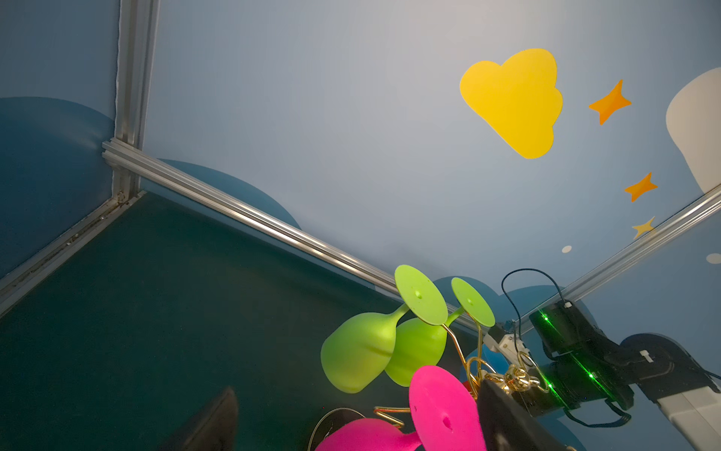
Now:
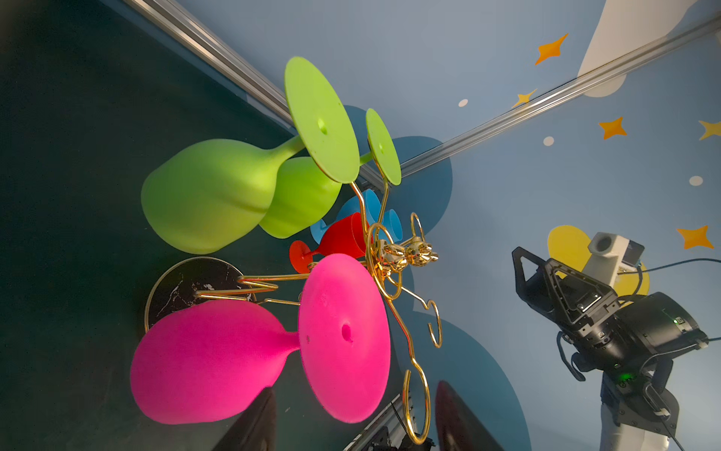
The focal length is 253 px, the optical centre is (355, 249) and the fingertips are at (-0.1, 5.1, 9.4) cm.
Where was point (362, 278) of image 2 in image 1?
[454, 384]
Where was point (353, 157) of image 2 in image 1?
[442, 308]
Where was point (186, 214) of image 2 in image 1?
[343, 360]
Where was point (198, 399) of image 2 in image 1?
out of view
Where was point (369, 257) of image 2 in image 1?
[472, 386]
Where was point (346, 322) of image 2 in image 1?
[445, 414]
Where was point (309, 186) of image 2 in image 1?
[420, 337]
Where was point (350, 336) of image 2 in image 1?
[450, 425]
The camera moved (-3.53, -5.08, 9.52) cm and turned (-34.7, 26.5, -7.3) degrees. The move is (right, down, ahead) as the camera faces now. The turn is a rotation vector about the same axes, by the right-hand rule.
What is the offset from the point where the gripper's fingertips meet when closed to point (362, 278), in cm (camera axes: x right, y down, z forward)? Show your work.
Same point in image 1: (454, 384)
Lens distortion: small, but non-square pixels can throw off triangulation
Depth ≈ 15.5 cm
Right of the camera ≈ 0.5 cm
Down from the camera ≈ 1.6 cm
Offset = (right, down, depth) - fingertips = (0.5, 1.6, 15.5) - (-0.1, 5.1, 9.4) = (0.6, -3.5, 6.1) cm
Between the fingers? no
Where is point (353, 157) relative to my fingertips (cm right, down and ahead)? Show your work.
Same point in image 1: (442, 308)
Lens distortion: small
With the camera's turn undone = (442, 308) rotated by (34.7, -26.5, 7.3) degrees = (321, 150)
Disparity in x = 321 - 353 = -32 px
Pixels from centre = 321 - 355 = -34 px
Depth = (focal length × move right - pixels from centre × move ahead) / disparity = (253 × (-3.53) - (-34) × 9.52) / (-32) = (-893.09 - (-323.68)) / (-32) = -569.41 / (-32) = 17.8 cm
Right of the camera ≈ -0.1 cm
Down from the camera ≈ -6.1 cm
Offset = (right, down, depth) - fingertips = (-0.1, -6.1, 17.8) - (-0.1, 5.1, 9.4) = (0.0, -11.2, 8.4) cm
Between the fingers? no
